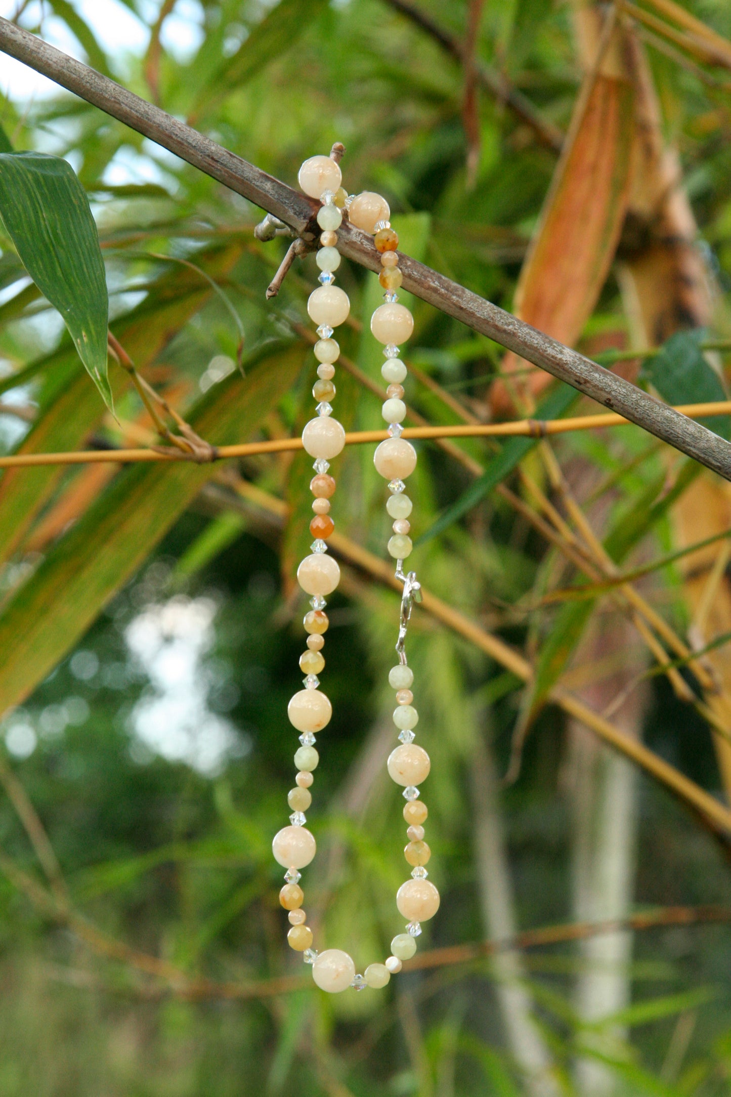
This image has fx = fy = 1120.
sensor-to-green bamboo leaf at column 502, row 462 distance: 12.5in
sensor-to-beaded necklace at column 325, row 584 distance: 10.7in
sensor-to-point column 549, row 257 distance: 15.3in
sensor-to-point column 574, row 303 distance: 15.4in
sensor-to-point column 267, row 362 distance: 14.4in
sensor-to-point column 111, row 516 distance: 13.9in
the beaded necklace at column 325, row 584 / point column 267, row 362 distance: 4.7in
